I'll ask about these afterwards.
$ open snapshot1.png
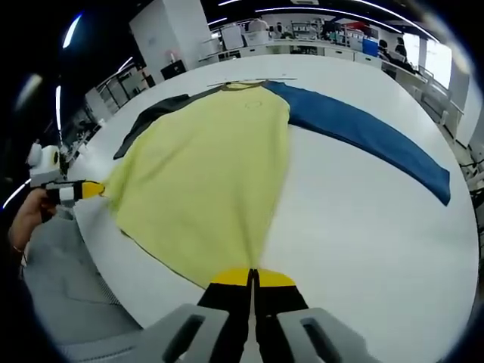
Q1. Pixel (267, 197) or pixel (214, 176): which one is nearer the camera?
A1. pixel (267, 197)

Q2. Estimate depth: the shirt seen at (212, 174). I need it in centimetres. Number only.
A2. 19

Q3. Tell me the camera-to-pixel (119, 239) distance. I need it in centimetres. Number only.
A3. 17

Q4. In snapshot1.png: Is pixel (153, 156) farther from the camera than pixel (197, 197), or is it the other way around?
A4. pixel (153, 156)

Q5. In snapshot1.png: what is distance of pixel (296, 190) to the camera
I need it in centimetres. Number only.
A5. 15

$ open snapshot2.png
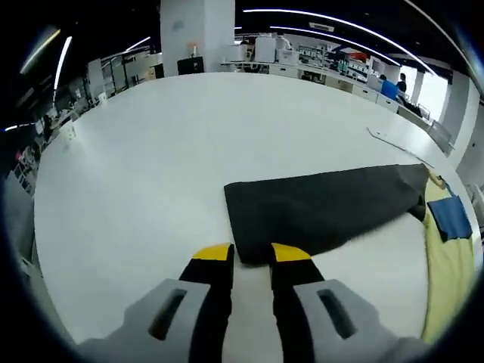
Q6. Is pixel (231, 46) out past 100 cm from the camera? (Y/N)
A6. Y.

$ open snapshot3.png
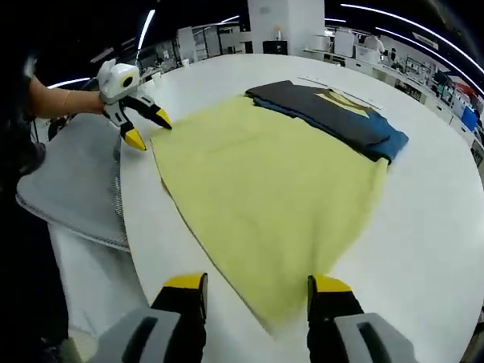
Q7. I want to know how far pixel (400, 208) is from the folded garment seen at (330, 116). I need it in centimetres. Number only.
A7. 20

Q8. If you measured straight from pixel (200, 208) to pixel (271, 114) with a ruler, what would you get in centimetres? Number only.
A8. 21

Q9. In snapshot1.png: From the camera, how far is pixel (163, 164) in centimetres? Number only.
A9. 23

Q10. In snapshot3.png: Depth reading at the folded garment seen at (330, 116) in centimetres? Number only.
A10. 26

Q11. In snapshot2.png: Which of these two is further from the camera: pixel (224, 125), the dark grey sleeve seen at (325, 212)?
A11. pixel (224, 125)

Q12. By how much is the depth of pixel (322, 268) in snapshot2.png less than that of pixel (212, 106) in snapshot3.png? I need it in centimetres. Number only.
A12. 24

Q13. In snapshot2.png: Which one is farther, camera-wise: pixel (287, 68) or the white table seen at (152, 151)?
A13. pixel (287, 68)

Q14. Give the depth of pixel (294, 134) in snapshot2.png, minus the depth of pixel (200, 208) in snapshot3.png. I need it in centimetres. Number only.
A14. 10

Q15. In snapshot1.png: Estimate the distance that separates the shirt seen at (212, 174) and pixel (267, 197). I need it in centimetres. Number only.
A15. 8

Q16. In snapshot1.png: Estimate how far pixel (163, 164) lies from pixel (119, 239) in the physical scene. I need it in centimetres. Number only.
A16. 14

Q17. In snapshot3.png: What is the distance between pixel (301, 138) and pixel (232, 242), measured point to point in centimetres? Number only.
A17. 17

